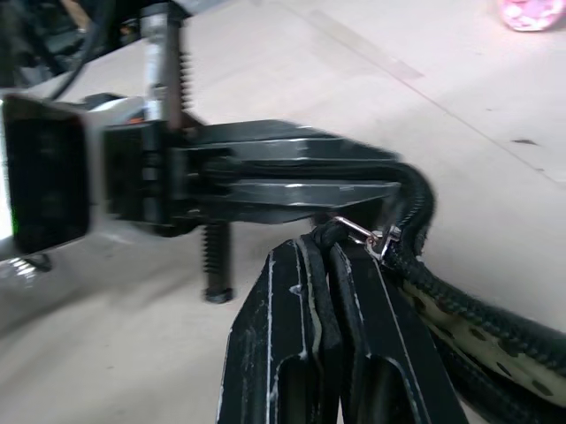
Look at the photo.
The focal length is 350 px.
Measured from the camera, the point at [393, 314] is 0.063m away.
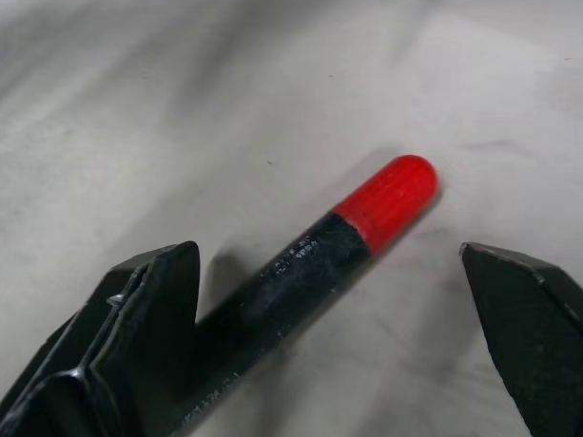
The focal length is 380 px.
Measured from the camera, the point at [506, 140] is 0.120m away.
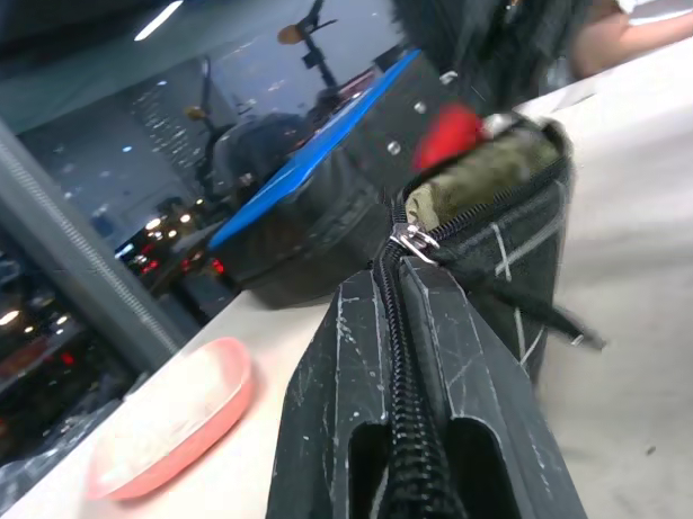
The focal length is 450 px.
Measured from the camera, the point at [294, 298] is 0.470m away.
